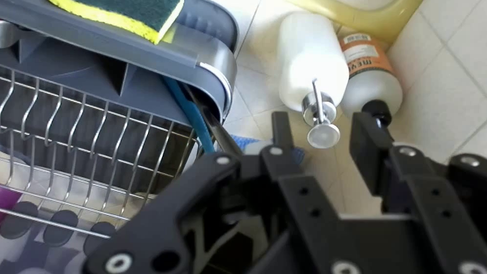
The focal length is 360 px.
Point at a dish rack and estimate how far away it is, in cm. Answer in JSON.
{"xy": [64, 130], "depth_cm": 52.3}
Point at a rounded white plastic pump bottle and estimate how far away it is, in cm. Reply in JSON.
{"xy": [312, 66], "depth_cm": 35.0}
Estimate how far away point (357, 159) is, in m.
0.159
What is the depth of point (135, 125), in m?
0.514
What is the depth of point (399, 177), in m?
0.108
